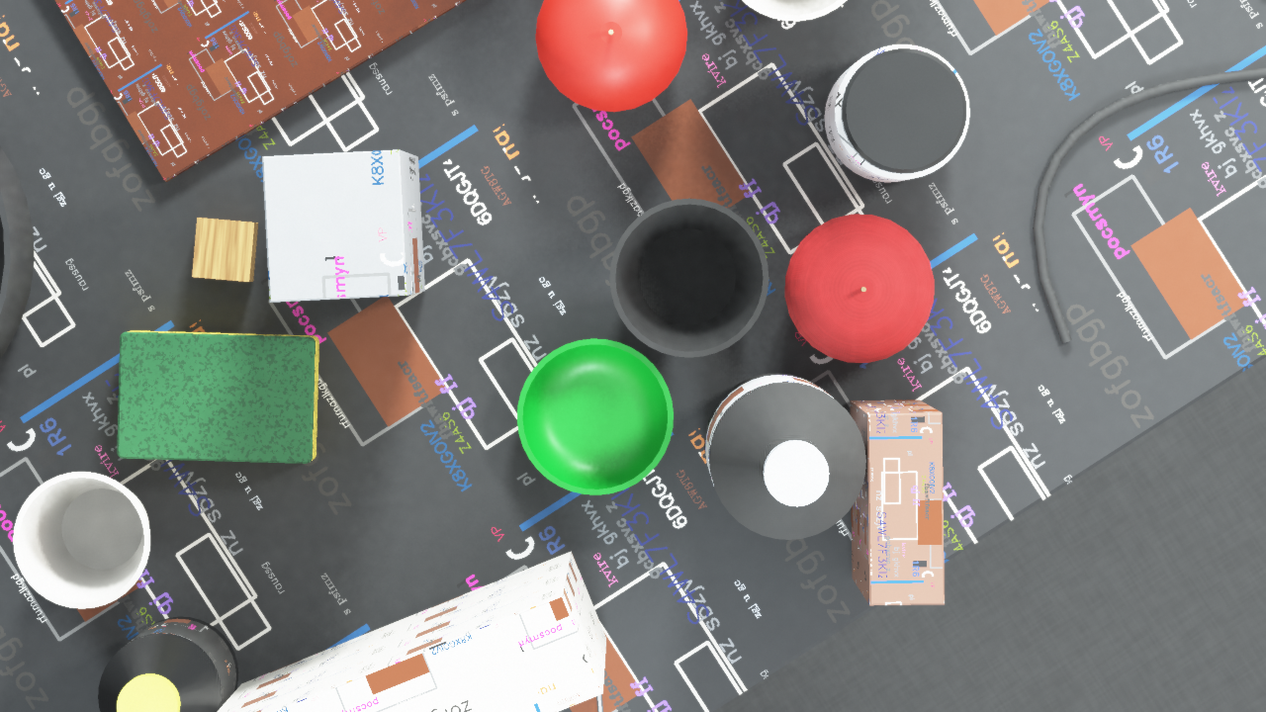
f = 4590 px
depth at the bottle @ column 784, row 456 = 2.12 m.
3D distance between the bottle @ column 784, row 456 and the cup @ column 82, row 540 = 0.47 m.
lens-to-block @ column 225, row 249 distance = 2.39 m.
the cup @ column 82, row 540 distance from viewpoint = 2.42 m.
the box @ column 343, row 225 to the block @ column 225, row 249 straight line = 0.19 m.
